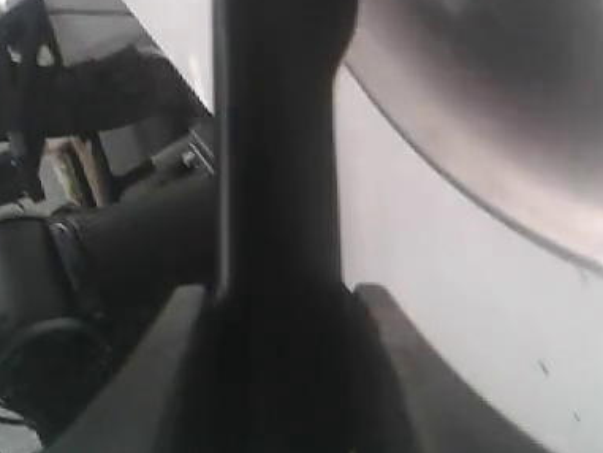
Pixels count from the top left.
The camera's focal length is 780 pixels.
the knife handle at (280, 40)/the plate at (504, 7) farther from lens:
plate
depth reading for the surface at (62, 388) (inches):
16.8
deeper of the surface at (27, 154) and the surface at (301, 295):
surface at (27, 154)
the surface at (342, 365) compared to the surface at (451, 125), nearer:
surface at (342, 365)
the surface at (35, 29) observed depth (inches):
61.5
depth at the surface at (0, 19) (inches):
61.2
